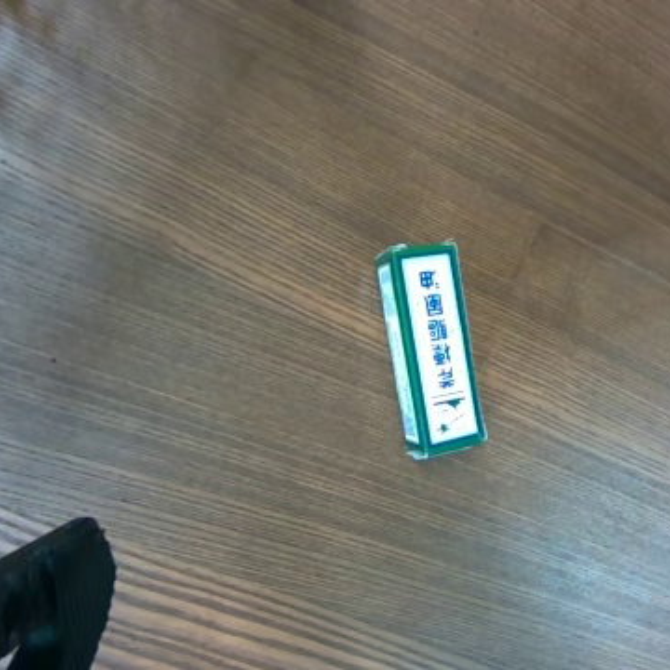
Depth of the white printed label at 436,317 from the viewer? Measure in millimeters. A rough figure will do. Looks like 272 millimeters.
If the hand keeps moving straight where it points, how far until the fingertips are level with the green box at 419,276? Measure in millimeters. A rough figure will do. 184 millimeters along the approach axis.
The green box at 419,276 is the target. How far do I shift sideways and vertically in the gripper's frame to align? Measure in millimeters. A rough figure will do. It's 2 millimeters right and 23 millimeters down.
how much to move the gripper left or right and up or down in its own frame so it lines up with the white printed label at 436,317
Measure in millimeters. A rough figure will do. Move 10 millimeters right and 40 millimeters down.
